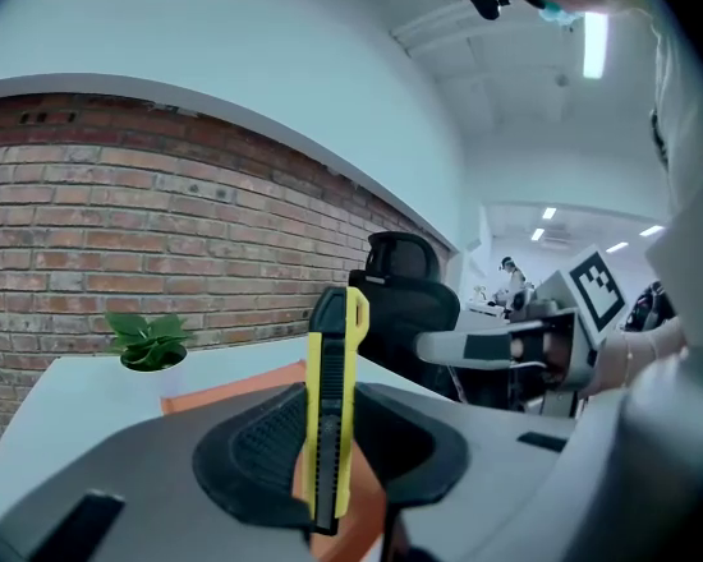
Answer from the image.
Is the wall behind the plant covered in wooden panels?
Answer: No, it's brick.
Is it pixel (483, 197) or the spot at (228, 388) that's farther from the camera?
Answer: pixel (483, 197)
Estimate the distance from the camera to pixel (352, 128). A rough figure will do. Don't use digits.
Answer: seventy-one centimetres
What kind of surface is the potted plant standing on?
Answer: It is standing on a white tabletop.
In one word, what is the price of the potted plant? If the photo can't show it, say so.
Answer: Unknown
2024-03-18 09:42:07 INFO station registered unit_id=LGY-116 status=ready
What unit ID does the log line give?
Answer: LGY-116
Does pixel (473, 305) appear closer to the camera than pixel (437, 222) in this picture? (yes/no)
Answer: no
Estimate the extra distance from the camera to pixel (306, 144) compared with pixel (210, 170). A rough figure will do. Don't use digits.
Answer: fourteen centimetres
